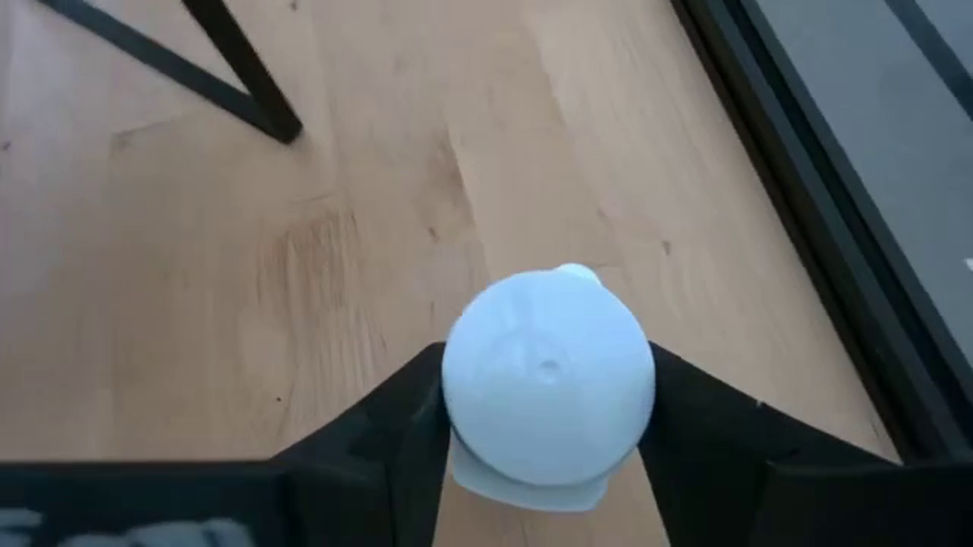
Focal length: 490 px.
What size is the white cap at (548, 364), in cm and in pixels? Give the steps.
Actual size: about 4.6 cm
Edge pixels: (548, 269), (548, 511)
Size in pixels = 511 - 269 = 242 px
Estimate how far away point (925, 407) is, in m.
0.146
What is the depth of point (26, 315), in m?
0.184
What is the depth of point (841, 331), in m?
0.167
